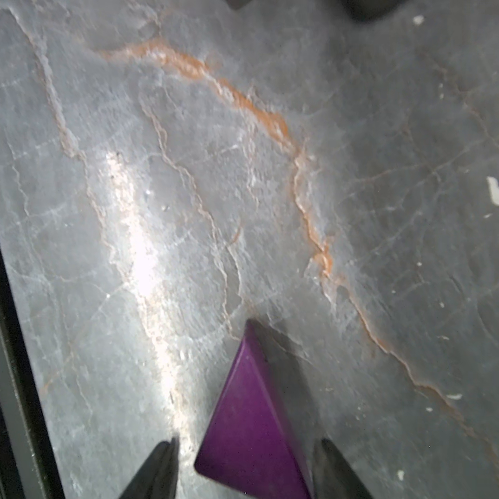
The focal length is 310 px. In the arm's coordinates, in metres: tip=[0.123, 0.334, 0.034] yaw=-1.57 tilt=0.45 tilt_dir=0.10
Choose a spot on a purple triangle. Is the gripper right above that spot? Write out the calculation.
Purple triangle: at (249, 435)
Where the gripper would land: (246, 452)
Gap right in the picture ≈ 0.000 m
Gap up in the picture ≈ 0.005 m
Picture right, in the arm's axes = (cos(yaw), sin(yaw)) = (cos(-1.57), sin(-1.57)) = (0.001, -1.000)
Picture up, in the arm's axes = (-sin(yaw), cos(yaw)) = (1.000, 0.001)
Move = gap right * picture right + gap up * picture up = 0.000 * (0.001, -1.000) + 0.005 * (1.000, 0.001) = (0.005, 0.000) m
New position = tip + move = (0.123, 0.334) + (0.005, 0.000) = (0.128, 0.334) m
Length of the move = sqrt(0.005^2 + 0.000^2) = 0.005 m
Lined up (within 0.02 m)? 0.005 < 0.02, so yes
